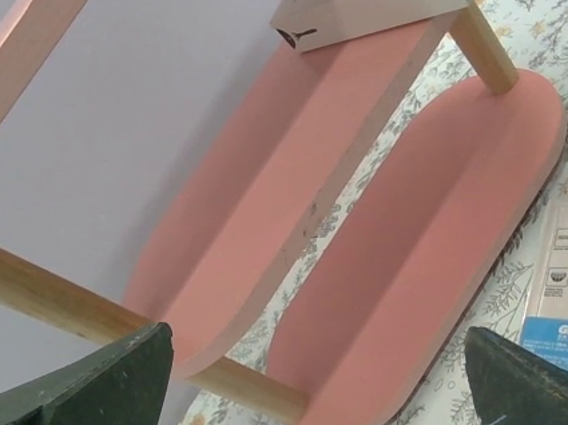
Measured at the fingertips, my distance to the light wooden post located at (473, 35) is 38.9 centimeters.
